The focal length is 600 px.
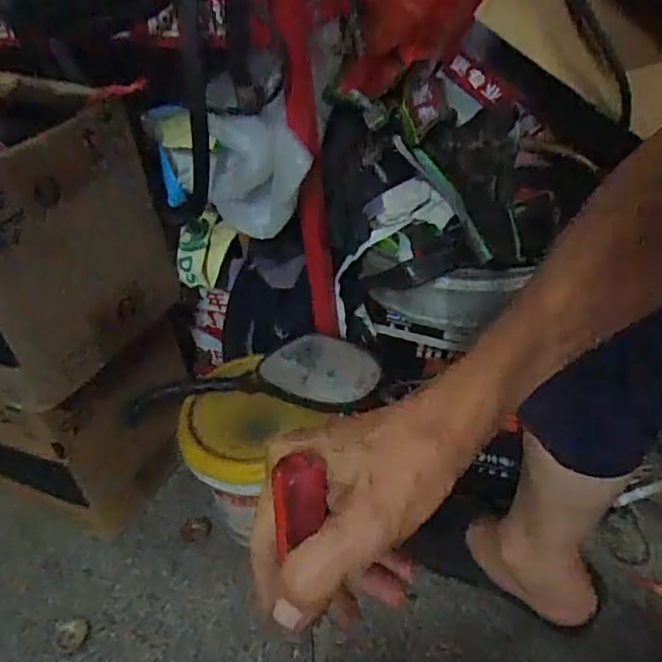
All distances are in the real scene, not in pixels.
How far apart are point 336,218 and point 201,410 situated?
25.1cm

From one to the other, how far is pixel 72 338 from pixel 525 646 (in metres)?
0.535

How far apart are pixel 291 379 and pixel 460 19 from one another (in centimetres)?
41.3

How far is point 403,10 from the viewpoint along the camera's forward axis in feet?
2.005

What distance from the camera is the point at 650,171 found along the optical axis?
0.280 metres

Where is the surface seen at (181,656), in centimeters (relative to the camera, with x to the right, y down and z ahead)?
(-15.3, 33.3, 61.7)

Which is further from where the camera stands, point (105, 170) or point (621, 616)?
point (621, 616)

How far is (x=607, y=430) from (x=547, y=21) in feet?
1.099

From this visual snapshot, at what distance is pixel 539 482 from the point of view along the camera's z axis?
45.1 centimetres

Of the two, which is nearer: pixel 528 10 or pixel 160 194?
pixel 528 10

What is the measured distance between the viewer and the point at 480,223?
1.824ft

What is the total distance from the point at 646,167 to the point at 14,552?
2.515 ft

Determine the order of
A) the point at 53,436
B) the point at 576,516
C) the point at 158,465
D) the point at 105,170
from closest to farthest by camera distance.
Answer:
the point at 576,516 → the point at 105,170 → the point at 53,436 → the point at 158,465

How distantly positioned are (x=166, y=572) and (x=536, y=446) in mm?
468

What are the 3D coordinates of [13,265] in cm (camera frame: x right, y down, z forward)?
(-25.9, -5.3, 48.5)

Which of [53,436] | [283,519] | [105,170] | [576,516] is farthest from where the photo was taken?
[53,436]

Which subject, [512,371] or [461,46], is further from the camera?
[461,46]

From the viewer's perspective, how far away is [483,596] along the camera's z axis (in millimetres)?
644

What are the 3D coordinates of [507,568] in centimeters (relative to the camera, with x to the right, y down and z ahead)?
(16.4, 22.2, 56.7)

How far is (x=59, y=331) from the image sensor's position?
544mm

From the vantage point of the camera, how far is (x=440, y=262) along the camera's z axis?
59.5 centimetres

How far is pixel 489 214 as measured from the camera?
559mm

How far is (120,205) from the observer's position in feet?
1.895
